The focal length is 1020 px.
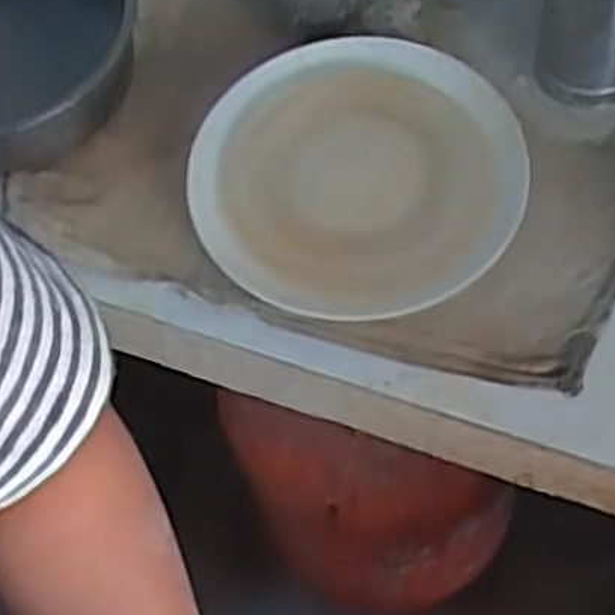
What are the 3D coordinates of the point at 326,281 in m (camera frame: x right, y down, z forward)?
(0.013, -0.017, 0.661)

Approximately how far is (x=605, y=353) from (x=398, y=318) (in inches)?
5.32

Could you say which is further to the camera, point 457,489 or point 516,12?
point 457,489

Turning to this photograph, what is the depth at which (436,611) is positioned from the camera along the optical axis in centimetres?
132.2

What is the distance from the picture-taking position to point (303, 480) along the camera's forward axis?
90.1cm

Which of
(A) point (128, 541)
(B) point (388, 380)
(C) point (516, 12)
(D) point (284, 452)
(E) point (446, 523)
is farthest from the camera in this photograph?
(E) point (446, 523)

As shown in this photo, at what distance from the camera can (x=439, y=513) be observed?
0.96 metres

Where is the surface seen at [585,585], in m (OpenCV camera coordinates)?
(0.348, 0.348, 1.254)

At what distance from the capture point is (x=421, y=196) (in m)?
0.67

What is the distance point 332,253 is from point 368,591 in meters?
0.56

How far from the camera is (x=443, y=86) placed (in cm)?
71.4

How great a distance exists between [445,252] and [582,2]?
0.615 feet

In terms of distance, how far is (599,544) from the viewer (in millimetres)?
1252

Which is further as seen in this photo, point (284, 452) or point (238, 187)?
point (284, 452)

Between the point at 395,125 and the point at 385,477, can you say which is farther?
the point at 385,477

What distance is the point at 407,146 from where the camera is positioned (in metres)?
0.69

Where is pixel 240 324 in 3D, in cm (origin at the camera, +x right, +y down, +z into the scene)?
(-4.3, 1.1, 66.8)

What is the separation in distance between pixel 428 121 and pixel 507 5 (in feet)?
0.44

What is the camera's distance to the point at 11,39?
30.02 inches

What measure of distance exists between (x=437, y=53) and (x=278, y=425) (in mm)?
343

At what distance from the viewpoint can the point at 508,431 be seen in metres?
0.62

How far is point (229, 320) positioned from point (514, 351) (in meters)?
0.18

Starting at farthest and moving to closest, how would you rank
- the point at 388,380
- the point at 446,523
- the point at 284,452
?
the point at 446,523, the point at 284,452, the point at 388,380
